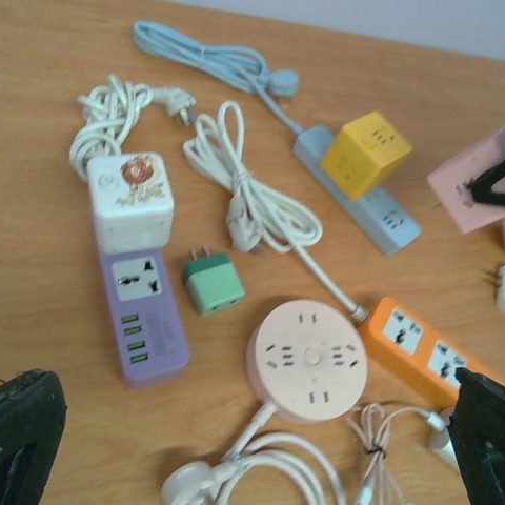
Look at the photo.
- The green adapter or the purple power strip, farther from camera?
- The green adapter.
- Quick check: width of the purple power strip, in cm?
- About 4.9 centimeters.
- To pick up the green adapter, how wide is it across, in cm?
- About 4.4 centimeters.
